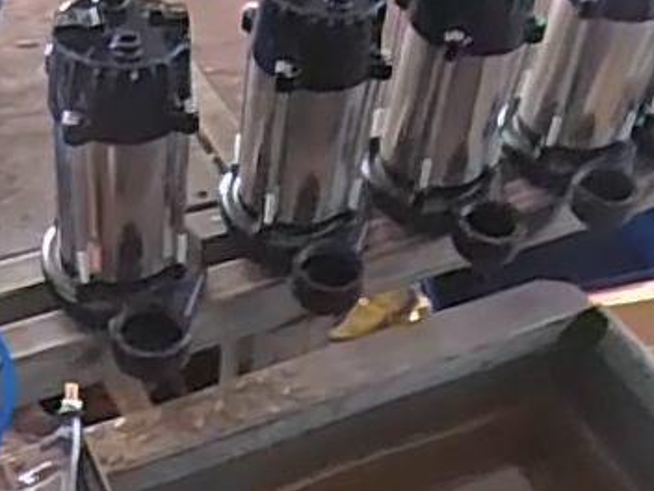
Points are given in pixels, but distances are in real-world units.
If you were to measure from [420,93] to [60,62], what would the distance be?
0.300 metres

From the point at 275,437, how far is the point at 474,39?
12.60 inches

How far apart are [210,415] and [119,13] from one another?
27.9cm

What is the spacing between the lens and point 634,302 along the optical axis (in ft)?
4.952

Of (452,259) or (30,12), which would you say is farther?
(30,12)

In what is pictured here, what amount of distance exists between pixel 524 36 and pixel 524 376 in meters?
0.272

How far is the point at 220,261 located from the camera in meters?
0.843

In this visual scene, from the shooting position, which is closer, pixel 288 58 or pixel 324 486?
pixel 288 58

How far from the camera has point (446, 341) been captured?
80.5 centimetres

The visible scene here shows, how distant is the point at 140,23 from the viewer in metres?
0.672

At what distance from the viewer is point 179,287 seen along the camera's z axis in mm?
775

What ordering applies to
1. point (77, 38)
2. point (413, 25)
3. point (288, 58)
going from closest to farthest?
point (77, 38) → point (288, 58) → point (413, 25)

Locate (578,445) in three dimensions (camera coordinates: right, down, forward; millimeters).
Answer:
(228, 182, 990)

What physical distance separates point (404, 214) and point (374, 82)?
0.548 ft

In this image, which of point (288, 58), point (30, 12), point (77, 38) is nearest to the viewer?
point (77, 38)

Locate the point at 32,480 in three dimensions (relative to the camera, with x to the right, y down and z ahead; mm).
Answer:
(-188, 150, 678)

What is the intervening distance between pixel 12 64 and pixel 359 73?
17.27 inches

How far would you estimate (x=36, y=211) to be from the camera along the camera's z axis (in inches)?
34.58

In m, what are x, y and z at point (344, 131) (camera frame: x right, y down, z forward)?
(0.013, -0.084, 0.793)

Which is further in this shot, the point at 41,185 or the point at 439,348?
the point at 41,185

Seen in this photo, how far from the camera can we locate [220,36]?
1.043 m

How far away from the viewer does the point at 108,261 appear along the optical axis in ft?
2.670

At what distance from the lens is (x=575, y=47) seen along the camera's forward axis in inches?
34.42
